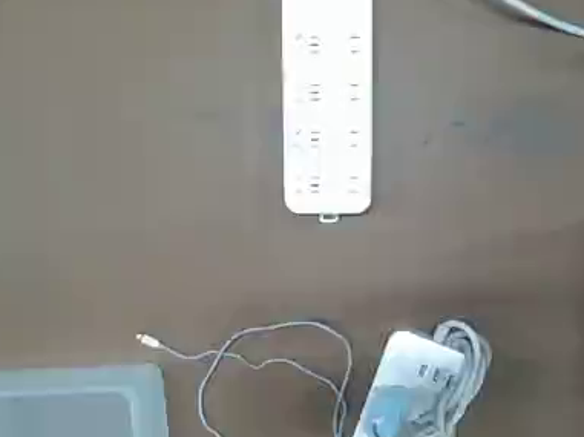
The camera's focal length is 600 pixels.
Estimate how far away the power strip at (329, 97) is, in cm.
55.2
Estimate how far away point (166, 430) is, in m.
0.611
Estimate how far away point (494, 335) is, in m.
0.598
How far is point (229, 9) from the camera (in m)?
0.549
